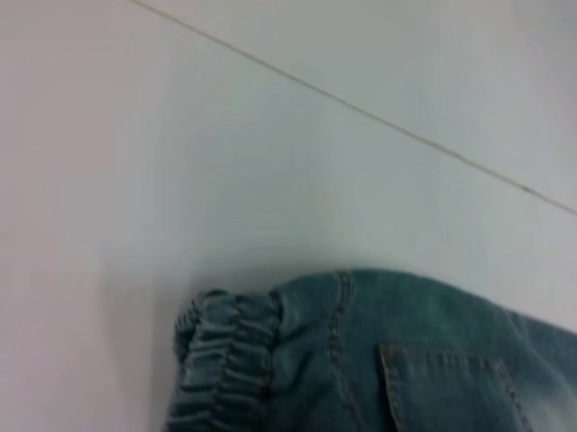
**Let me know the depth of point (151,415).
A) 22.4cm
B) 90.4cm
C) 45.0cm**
A

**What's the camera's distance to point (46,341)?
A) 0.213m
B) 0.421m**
A

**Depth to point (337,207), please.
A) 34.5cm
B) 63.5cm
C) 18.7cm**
A

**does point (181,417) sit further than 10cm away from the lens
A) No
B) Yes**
B

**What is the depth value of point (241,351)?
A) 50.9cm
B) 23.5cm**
B

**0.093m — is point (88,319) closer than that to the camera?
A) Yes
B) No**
B

